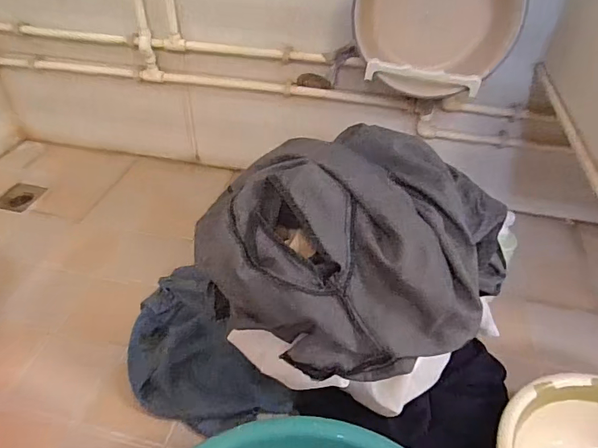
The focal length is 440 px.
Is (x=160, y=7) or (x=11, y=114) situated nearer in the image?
(x=160, y=7)

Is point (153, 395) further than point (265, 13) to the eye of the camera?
No

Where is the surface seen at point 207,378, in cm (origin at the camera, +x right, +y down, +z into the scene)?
(-15.7, 26.3, 76.2)

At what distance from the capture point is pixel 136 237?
100.7 centimetres

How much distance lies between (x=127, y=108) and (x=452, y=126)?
0.89 m

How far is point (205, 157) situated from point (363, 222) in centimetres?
84.7

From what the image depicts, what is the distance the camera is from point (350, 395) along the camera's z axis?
70.2 centimetres

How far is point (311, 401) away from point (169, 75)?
86.6 cm

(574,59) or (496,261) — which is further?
(574,59)

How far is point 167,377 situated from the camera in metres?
0.73

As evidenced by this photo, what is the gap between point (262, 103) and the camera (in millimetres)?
1146

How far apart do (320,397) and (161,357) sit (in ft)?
0.89

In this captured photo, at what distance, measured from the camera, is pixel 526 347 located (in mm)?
881

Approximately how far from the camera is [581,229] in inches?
44.80

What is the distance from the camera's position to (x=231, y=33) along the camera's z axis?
1.04 m

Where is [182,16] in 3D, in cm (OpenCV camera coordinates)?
(-27.6, -49.3, 101.5)

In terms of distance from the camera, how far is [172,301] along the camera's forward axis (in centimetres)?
87.8

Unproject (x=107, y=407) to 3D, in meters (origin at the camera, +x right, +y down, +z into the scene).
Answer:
(-0.335, 0.320, 0.778)

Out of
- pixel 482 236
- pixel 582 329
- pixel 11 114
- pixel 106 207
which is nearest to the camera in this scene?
pixel 482 236

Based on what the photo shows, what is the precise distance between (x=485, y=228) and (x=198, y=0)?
81.3cm

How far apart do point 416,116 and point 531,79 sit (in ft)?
0.79

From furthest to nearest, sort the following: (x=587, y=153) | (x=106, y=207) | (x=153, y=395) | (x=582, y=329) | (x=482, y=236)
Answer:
(x=106, y=207) > (x=582, y=329) > (x=153, y=395) > (x=587, y=153) > (x=482, y=236)

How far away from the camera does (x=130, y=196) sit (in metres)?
1.16
